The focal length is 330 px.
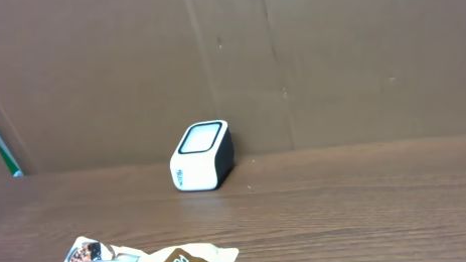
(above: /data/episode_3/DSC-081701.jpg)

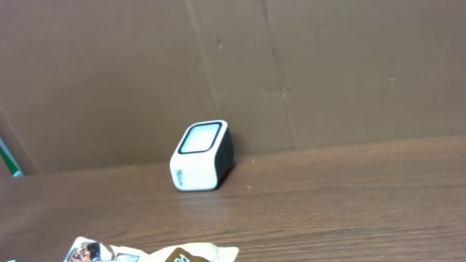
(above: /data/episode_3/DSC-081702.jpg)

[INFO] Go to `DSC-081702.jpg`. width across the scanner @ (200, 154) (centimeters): 11.1
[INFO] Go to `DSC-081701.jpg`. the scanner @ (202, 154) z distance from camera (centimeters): 56.4
